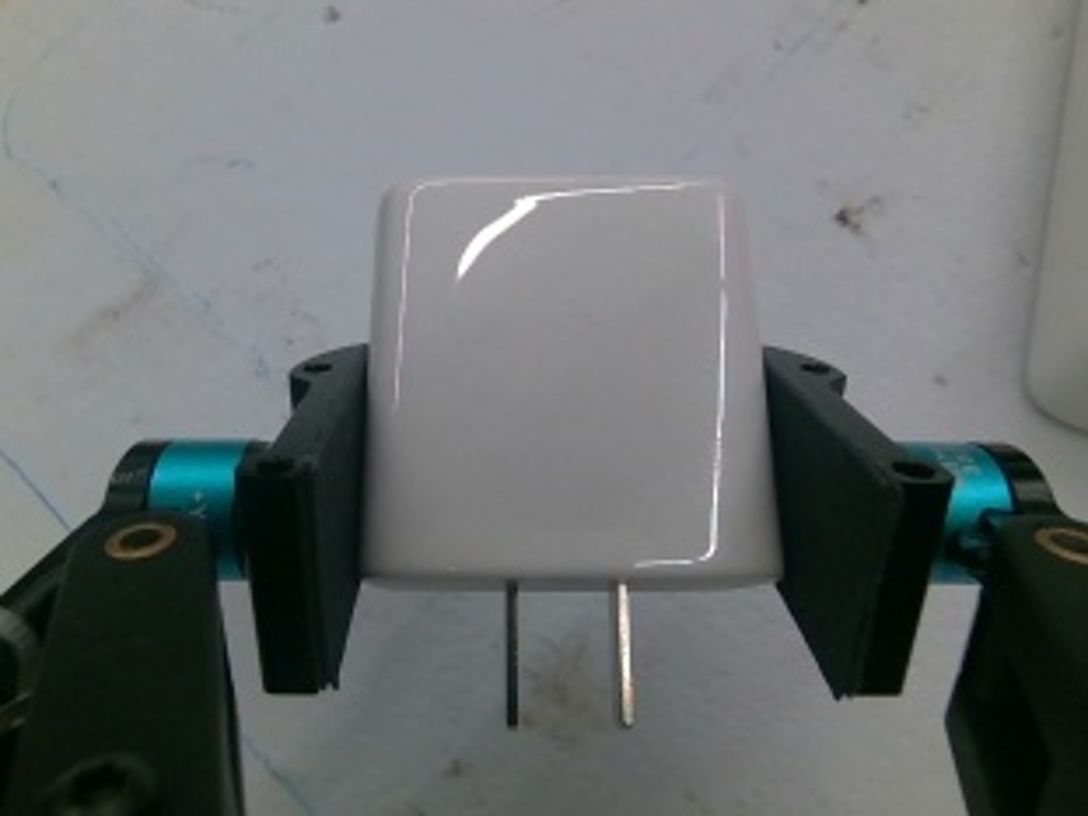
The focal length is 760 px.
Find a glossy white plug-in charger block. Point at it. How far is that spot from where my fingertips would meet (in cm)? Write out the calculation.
Where the fingertips would meet: at (560, 437), depth ≈ 11.2 cm
Glossy white plug-in charger block: at (568, 467), depth ≈ 7.2 cm
Forward = object depth - fingertip depth = 7.2 - 11.2 = -4.0 cm
Right of the fingertips ≈ -0.3 cm
Down from the fingertips ≈ 0.0 cm
Distance = √(forward² + right² + down²) = √((-4.0)² + (-0.3)² + 0.0²) = 4.0 cm
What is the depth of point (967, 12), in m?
0.200
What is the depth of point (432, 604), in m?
0.148
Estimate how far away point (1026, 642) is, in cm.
5.5
